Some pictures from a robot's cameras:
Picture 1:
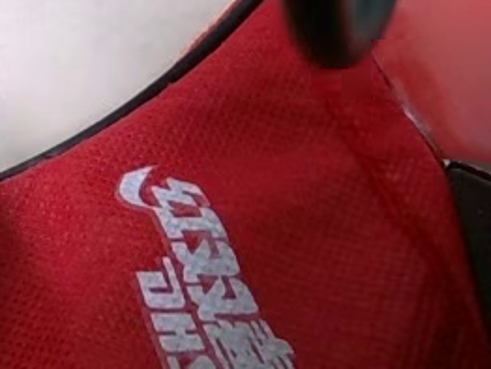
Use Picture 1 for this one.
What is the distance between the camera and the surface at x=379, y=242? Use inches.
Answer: 4.0 inches
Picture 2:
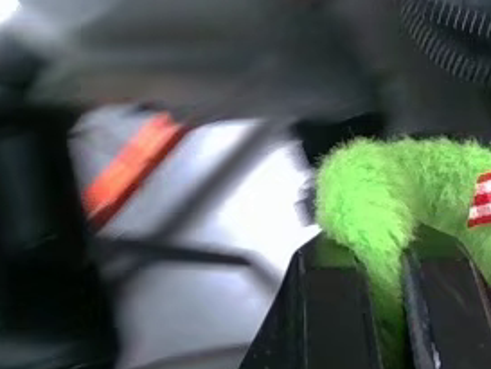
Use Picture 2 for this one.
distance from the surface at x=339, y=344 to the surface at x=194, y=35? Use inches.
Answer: 14.2 inches
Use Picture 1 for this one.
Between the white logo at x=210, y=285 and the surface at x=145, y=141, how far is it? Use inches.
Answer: 1.0 inches
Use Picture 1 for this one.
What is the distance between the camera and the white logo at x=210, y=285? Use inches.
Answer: 3.8 inches
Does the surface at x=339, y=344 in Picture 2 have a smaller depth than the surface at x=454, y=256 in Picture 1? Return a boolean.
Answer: true
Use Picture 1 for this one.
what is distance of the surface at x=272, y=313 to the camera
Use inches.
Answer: 3.8 inches
